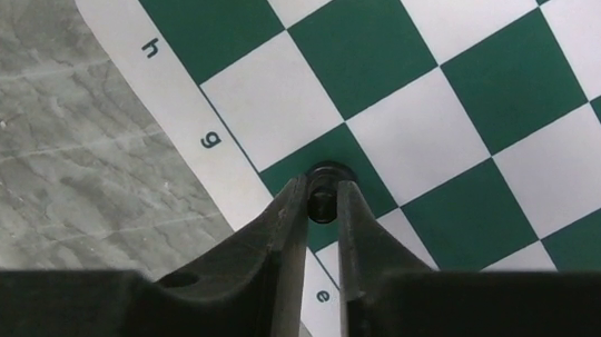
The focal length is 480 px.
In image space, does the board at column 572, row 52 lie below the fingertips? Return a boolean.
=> False.
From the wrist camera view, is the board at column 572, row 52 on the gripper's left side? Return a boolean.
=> false
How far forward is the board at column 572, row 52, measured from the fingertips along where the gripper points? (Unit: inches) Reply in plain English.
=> Ignoring sideways offset, the board at column 572, row 52 is ahead of the fingertips along the approach axis by 1.6 in.
